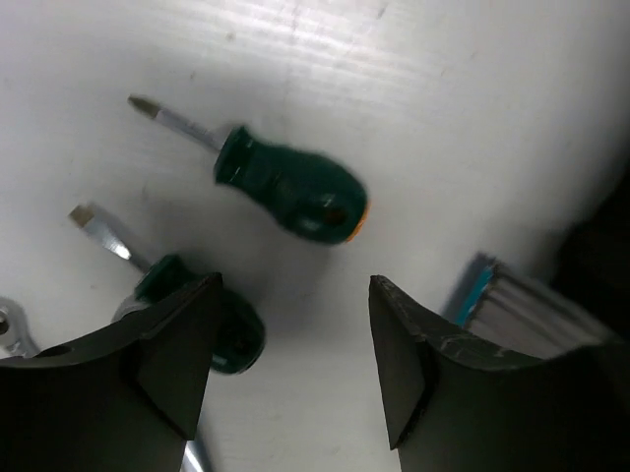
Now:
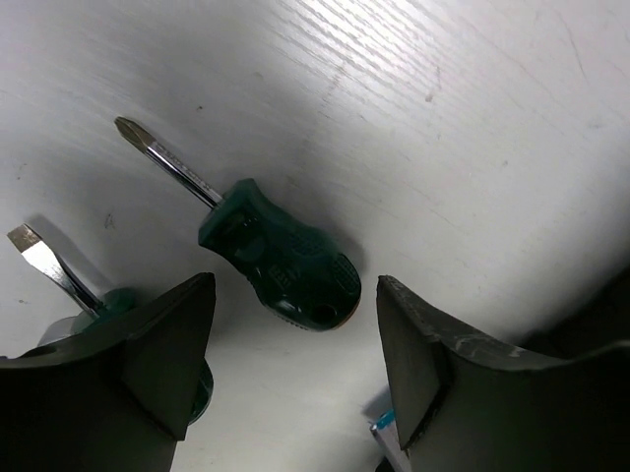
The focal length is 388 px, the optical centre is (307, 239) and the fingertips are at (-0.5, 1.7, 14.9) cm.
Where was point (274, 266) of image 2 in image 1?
[282, 191]
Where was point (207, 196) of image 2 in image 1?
[212, 145]
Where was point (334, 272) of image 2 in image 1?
[337, 184]
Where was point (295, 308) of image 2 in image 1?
[312, 222]
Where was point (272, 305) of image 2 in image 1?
[291, 227]
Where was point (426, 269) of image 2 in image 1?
[434, 178]
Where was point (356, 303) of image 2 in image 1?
[367, 210]
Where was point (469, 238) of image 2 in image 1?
[464, 138]
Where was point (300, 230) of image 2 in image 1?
[298, 156]
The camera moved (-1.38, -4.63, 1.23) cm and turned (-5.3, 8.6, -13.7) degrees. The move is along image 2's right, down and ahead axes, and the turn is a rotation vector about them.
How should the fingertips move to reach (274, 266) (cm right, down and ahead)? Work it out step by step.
In image 1: (282, 191)
Lens distortion: small
Without the rotation = (282, 191) rotated by (5.3, -8.6, 13.7) degrees = (239, 141)
Parallax in y = 141 − 266 = -125 px
Pixels from centre = 141 − 239 = -98 px
Depth = (focal length × move down − pixels from centre × move ahead) ÷ parallax = (388 × (-4.63) − (-98) × 1.23) ÷ (-125) = (-1796.44 − (-120.54)) ÷ (-125) = -1675.9 ÷ (-125) = 13.4 cm
Right of the camera = (x − centre x) × depth ÷ focal length = (274 − 307) × 13.4 ÷ 388 = -1.1 cm
Down from the camera = (y − centre y) × depth ÷ focal length = (266 − 239) × 13.4 ÷ 388 = 0.9 cm
Offset = (right, down, depth) − fingertips = (-1.1, 0.9, 13.4) − (-0.5, 1.7, 14.9) = (-0.6, -0.8, -1.5) cm
If I closed now, would that point be between the fingertips? maybe
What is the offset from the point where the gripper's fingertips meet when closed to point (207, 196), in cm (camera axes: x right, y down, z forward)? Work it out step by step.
In image 1: (212, 145)
Lens distortion: small
Without the rotation = (212, 145) rotated by (5.3, -8.6, 13.7) degrees = (176, 72)
Parallax in y = 72 − 196 = -124 px
Pixels from centre = 72 − 239 = -167 px
Depth = (focal length × move down − pixels from centre × move ahead) ÷ parallax = (388 × (-4.63) − (-167) × 1.23) ÷ (-124) = (-1796.44 − (-205.41)) ÷ (-124) = -1591.03 ÷ (-124) = 12.8 cm
Right of the camera = (x − centre x) × depth ÷ focal length = (207 − 307) × 12.8 ÷ 388 = -3.3 cm
Down from the camera = (y − centre y) × depth ÷ focal length = (196 − 239) × 12.8 ÷ 388 = -1.4 cm
Offset = (right, down, depth) − fingertips = (-3.3, -1.4, 12.8) − (-0.5, 1.7, 14.9) = (-2.8, -3.1, -2.1) cm
If I closed now, would that point be between the fingertips? no
